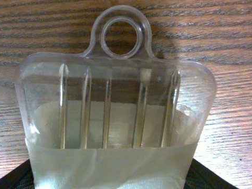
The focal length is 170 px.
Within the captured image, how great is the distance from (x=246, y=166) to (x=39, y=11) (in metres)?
0.143

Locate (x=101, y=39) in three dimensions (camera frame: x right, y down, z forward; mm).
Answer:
(-11, -25, 77)

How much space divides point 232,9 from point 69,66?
7.8 cm

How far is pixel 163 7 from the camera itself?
7.6 cm

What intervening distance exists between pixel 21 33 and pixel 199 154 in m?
0.114

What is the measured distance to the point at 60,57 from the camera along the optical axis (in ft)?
0.251

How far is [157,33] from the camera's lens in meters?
0.079

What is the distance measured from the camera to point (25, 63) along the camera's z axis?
0.250 feet

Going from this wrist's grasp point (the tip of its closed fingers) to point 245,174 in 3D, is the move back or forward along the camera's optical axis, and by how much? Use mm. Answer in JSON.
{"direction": "forward", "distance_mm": 18}

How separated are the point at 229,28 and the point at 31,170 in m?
0.107

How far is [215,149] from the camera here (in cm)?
10.4

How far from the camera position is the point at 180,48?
0.272ft

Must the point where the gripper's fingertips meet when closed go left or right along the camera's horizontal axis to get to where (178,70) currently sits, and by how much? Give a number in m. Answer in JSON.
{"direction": "right", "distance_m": 0.034}

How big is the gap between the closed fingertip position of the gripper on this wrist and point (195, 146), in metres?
0.049

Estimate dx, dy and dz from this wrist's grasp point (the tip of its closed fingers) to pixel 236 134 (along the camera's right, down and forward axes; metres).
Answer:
(0.071, -0.012, 0.008)

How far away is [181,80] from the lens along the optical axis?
8.6 cm

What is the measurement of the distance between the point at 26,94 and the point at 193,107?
86mm

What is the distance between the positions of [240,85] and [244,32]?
2.6 centimetres

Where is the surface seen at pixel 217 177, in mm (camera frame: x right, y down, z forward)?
(34, 31, 66)

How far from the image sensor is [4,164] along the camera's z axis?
0.305ft

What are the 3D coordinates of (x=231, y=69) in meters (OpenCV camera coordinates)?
(0.052, -0.013, 0.089)

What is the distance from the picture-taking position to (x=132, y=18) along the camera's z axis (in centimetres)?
7.6
